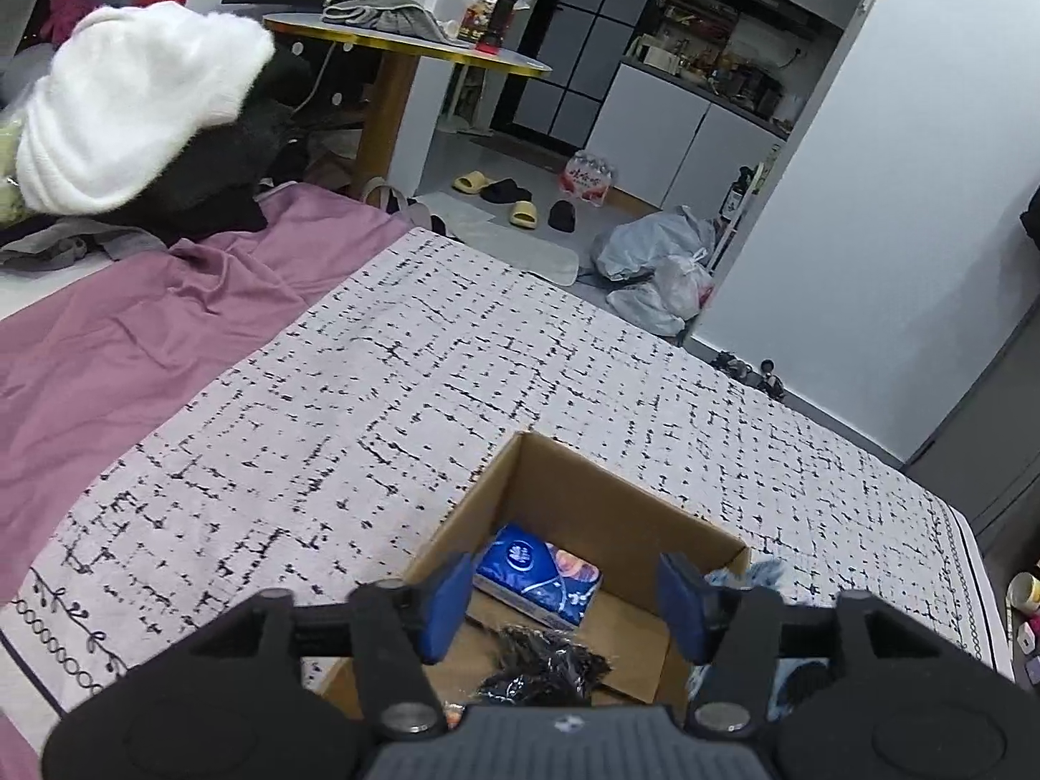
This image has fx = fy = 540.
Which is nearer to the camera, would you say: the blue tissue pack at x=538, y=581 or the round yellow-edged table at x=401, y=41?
the blue tissue pack
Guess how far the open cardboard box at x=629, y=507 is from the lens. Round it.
approximately 31 centimeters
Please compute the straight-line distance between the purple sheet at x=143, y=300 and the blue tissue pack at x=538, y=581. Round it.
approximately 47 centimeters
